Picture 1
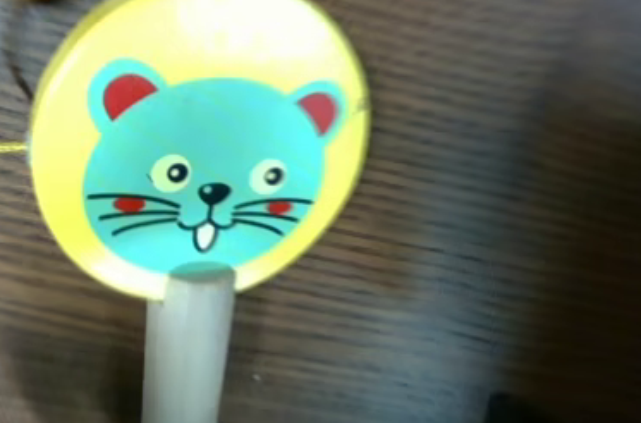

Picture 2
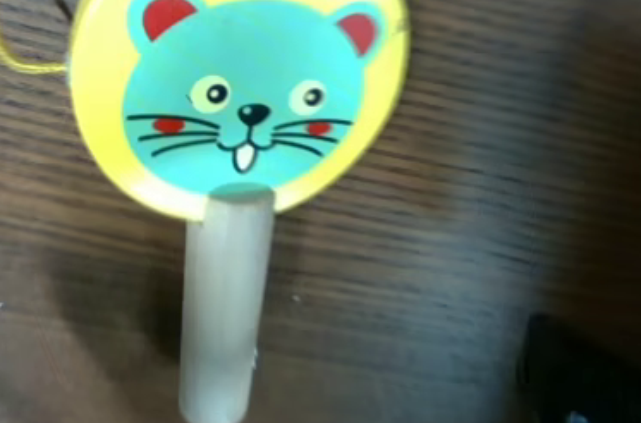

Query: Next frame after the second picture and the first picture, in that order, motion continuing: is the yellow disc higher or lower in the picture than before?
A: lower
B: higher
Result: A: lower
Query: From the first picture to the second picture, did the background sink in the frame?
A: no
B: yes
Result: A: no
